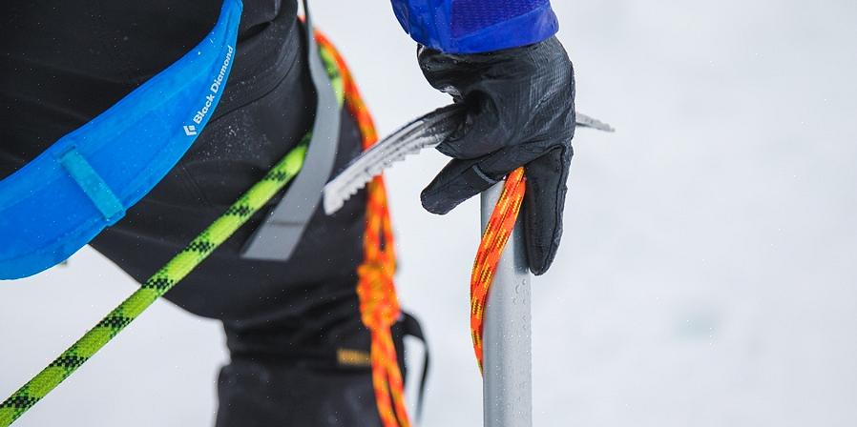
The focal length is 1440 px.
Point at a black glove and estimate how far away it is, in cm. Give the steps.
Position in the image: (509, 132)
Opposite edges: (493, 52), (535, 274)
Apparent size = sqrt((535 - 493)^2 + (274 - 52)^2) = 226 px
Physical size: about 18.0 cm
Distance from the camera = focal length * physical size / apparent size = 1440 * 18.0 / 226 = 114.7 cm
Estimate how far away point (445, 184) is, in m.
1.18
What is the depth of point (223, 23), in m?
1.18
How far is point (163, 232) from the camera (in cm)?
136.2
